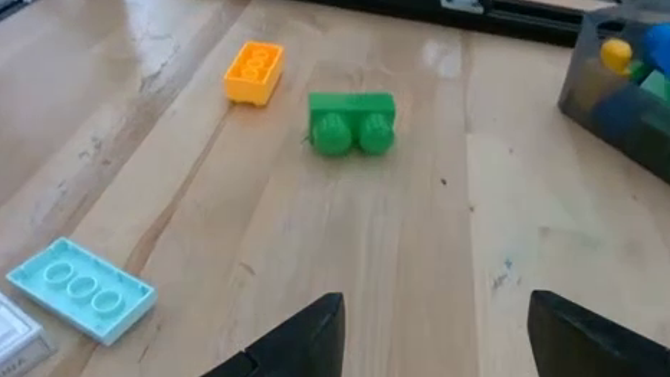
1. Does the green block @ (351, 117) appear on the right-hand side relative to the gripper?
no
2. in my own camera frame should I move up or down so I'm pointing straight at the orange block @ (255, 69)
Tell me briefly.
Should be up.
3. whats the distance gripper tips -> the light-blue block @ (92, 294)
Answer in cm. Tell me briefly.
Looks like 19.6 centimeters.
